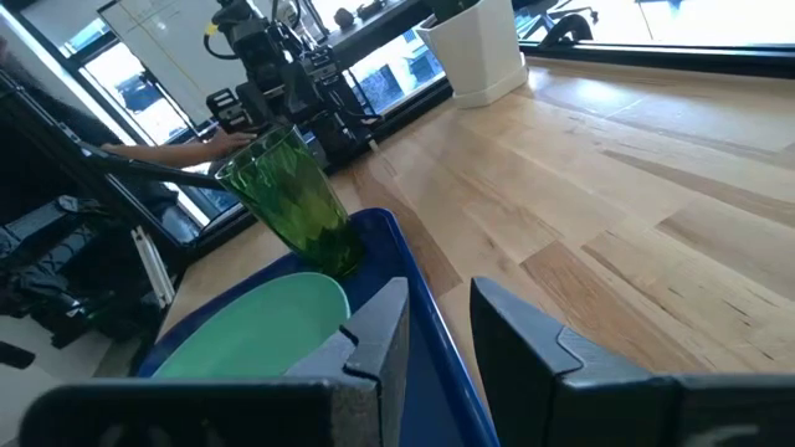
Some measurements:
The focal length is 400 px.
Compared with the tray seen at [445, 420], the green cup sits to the left in the photo.
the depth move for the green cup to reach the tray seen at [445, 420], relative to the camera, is closer
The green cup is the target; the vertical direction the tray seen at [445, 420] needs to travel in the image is up.
